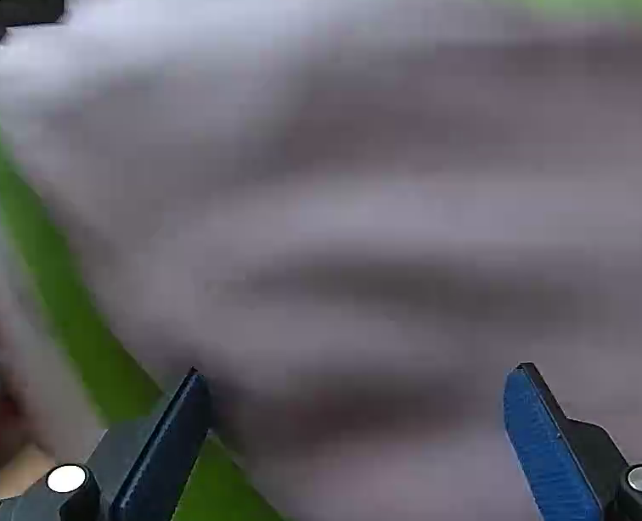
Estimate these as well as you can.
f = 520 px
Operator: How far does the camera sit from the spot at pixel column 154, row 374?
A) 0.233 m
B) 0.156 m
Robot: B
Operator: Camera-to-spot at pixel column 36, row 192 range?
A) 0.219 m
B) 0.128 m
Robot: A
Operator: How far is the spot at pixel column 166, row 187 from me, looking through this camera?
A) 0.128 m
B) 0.198 m
C) 0.053 m
D) 0.082 m
Robot: B
Operator: depth of the spot at pixel column 245, row 218 relative to the spot at pixel column 589, row 437, how much more
A) 0.139 m
B) 0.096 m
Robot: B
Operator: Say the depth of the spot at pixel column 601, row 385.
A) 0.090 m
B) 0.182 m
C) 0.128 m
Robot: C
Operator: need distance the spot at pixel column 589, row 437 to the spot at pixel column 601, row 385
A) 0.100 m
B) 0.052 m
Robot: B
